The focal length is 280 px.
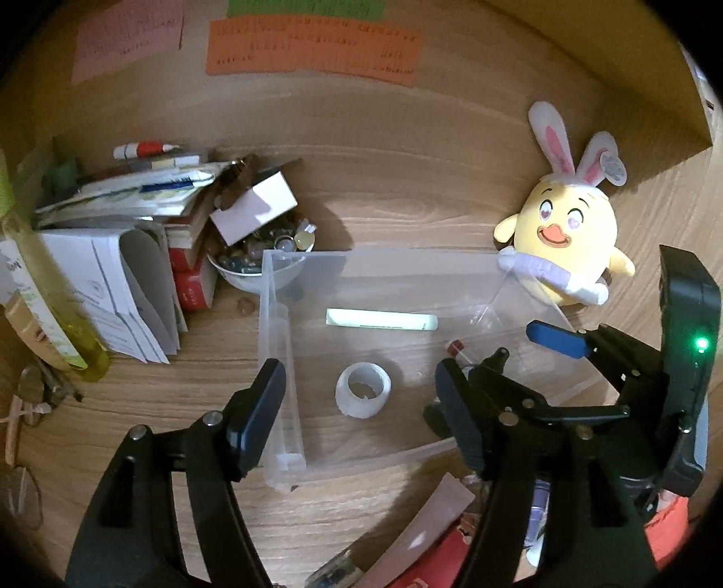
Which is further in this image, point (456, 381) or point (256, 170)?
point (256, 170)

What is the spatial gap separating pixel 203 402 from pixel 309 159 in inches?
9.97

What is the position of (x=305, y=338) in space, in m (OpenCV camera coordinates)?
(-0.050, 0.041, 0.246)

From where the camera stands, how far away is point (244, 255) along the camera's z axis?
23.0 cm

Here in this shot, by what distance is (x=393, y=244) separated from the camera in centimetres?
37.0

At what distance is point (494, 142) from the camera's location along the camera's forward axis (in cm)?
29.0

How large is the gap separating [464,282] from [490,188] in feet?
0.539

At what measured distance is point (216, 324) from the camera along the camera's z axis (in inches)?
9.49

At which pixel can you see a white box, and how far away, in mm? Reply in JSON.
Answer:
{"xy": [256, 207], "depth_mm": 216}

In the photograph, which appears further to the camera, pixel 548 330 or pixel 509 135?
pixel 509 135

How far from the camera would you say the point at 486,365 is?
165 mm

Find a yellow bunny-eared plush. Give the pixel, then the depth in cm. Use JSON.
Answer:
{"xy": [570, 240], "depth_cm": 26.3}

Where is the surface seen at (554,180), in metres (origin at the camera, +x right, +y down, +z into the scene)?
(0.255, -0.148, 0.279)

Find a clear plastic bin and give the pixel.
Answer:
[278, 326]

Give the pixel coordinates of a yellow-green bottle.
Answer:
(50, 290)

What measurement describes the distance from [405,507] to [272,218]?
0.252 metres

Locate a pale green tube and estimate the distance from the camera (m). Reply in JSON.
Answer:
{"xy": [382, 320], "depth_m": 0.257}

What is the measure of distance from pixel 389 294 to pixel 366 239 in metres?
0.116

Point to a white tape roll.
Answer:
(363, 396)

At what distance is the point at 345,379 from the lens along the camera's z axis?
18.9cm

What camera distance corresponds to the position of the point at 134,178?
147 millimetres

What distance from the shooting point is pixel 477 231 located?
1.279 feet

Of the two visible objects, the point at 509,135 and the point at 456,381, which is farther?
the point at 509,135
